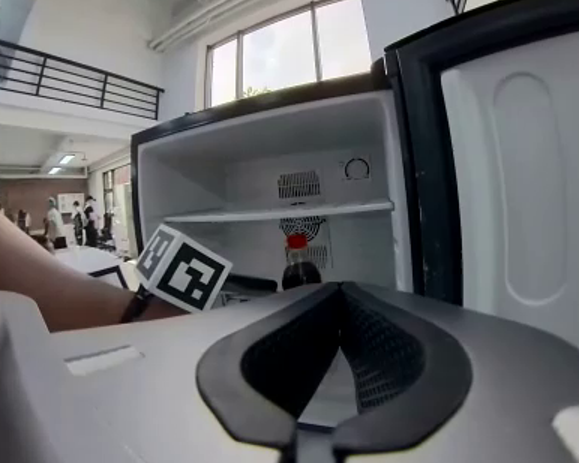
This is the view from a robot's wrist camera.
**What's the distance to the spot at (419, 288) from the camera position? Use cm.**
16.1cm

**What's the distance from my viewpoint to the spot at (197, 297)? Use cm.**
23.0cm

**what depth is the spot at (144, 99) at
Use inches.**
174.9in

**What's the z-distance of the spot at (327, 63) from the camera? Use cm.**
302.9cm

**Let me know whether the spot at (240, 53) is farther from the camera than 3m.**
yes

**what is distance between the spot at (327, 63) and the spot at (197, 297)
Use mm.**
4032mm

